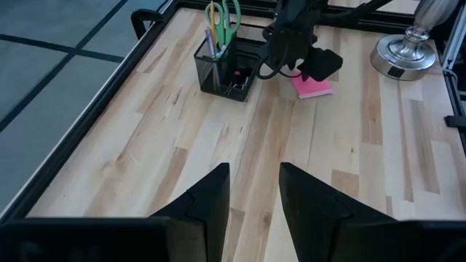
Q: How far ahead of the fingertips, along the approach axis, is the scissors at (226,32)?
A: about 433mm
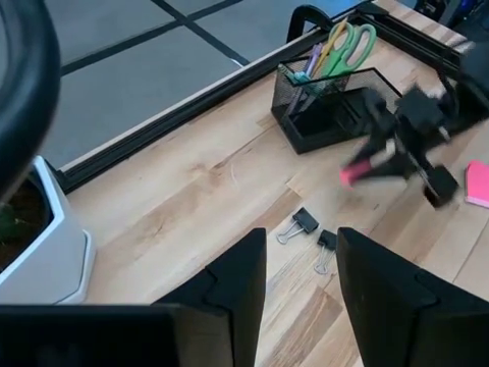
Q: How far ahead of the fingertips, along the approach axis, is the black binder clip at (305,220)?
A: about 315mm
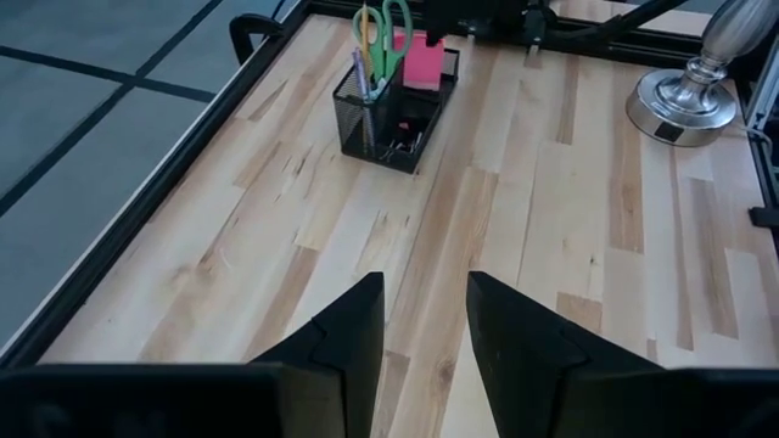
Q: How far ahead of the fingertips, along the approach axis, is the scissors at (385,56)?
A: about 428mm
